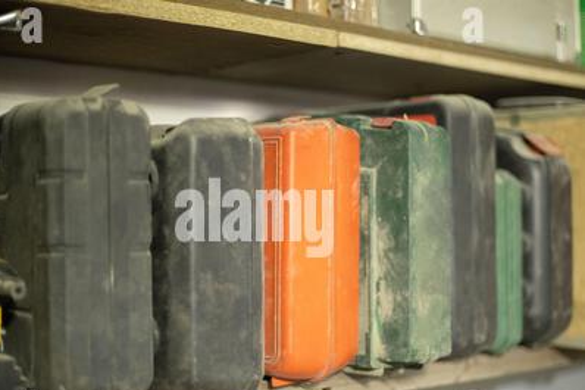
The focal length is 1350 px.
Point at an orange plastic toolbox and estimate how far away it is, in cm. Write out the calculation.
Location: (310, 247)
Opposite edges: (310, 121), (310, 380)
Size in pixels = 380 - 121 = 259 px
True size ≈ 29.5 cm
Distance = focal length * true size / size in pixels = 1350 * 29.5 / 259 = 153.8 cm
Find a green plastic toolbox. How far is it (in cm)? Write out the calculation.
Location: (403, 243)
Opposite edges: (400, 119), (406, 364)
Size in pixels = sqrt((406 - 400)^2 + (364 - 119)^2) = 245 px
True size ≈ 29.4 cm
Distance = focal length * true size / size in pixels = 1350 * 29.4 / 245 = 162.0 cm
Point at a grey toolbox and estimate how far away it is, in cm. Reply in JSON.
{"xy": [207, 262], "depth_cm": 143.3}
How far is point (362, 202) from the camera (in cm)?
163.1
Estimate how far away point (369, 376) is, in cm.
163.9
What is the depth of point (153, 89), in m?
1.803
